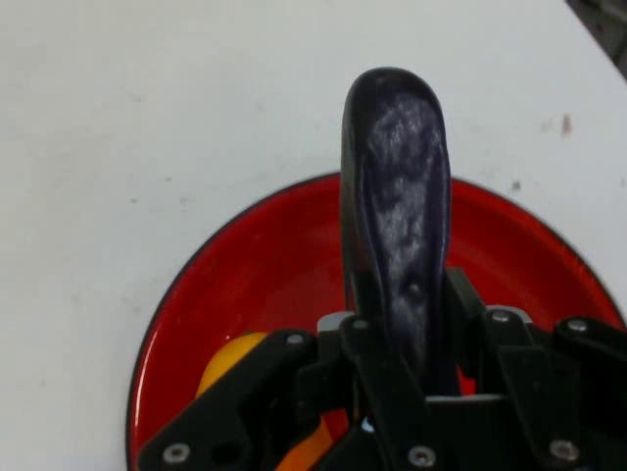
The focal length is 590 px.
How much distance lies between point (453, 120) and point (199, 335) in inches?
7.32

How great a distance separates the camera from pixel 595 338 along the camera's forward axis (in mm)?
143

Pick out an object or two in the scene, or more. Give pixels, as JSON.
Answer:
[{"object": "partly hidden orange fruit", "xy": [228, 363]}]

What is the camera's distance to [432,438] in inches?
3.81

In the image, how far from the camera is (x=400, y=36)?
1.209 ft

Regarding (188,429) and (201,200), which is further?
(201,200)

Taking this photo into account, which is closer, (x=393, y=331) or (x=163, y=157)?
(x=393, y=331)

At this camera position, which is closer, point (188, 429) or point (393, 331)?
point (188, 429)

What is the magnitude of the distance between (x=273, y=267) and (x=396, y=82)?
146 millimetres

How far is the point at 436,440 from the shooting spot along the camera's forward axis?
0.096m

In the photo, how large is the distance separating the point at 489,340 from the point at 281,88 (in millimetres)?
262

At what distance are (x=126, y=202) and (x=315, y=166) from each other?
0.374ft

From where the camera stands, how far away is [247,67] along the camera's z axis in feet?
1.233

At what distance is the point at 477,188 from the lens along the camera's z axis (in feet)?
0.970

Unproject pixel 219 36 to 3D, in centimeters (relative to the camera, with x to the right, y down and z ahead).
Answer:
(-6.1, -12.9, 38.7)

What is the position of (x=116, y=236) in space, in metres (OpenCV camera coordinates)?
(-0.115, 0.001, 0.345)

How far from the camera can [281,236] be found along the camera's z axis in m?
0.310

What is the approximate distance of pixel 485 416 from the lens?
4.46 inches
